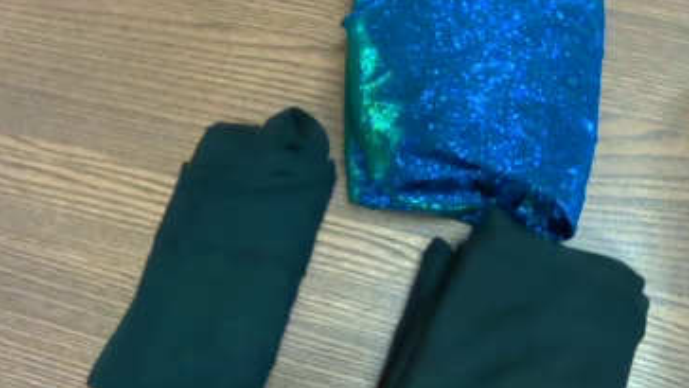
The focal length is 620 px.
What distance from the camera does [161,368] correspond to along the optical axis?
1.176 feet

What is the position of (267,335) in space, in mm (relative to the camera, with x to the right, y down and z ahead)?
(-44, 84, 370)

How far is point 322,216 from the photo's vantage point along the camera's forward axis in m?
0.399

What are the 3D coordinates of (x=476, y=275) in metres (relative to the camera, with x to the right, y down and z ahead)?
(0.074, 0.045, 0.335)

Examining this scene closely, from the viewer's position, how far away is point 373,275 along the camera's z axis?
395mm

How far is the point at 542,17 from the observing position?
0.379 metres

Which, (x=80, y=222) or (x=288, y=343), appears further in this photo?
(x=80, y=222)

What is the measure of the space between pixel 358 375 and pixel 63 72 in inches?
11.77

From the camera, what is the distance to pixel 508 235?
334 mm

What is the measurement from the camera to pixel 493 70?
1.180ft

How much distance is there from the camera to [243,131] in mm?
401

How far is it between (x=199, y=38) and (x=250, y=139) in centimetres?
11.7

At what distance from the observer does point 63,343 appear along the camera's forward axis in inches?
15.66

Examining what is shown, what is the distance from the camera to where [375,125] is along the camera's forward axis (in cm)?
36.4

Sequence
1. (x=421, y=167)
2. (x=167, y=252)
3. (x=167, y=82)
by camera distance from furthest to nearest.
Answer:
(x=167, y=82), (x=167, y=252), (x=421, y=167)

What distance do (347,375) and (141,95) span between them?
243mm

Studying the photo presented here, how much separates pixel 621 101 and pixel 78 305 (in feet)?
1.281

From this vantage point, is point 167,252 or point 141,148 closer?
point 167,252

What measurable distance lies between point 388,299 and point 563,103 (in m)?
0.163

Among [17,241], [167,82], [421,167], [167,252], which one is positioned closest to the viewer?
[421,167]

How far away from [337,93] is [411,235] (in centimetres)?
11.7

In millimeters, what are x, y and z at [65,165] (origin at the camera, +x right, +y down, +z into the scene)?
(-185, -19, 440)

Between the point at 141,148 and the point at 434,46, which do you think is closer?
the point at 434,46
